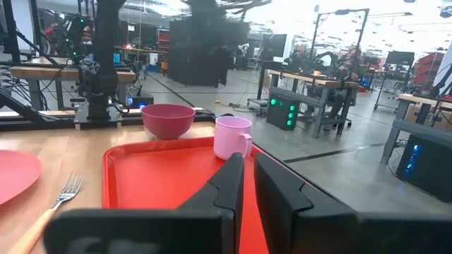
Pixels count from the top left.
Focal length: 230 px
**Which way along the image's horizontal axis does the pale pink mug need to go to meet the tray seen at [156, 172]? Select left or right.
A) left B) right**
A

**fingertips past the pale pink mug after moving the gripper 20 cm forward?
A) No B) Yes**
A

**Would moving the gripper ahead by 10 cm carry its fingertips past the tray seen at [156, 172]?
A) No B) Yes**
A

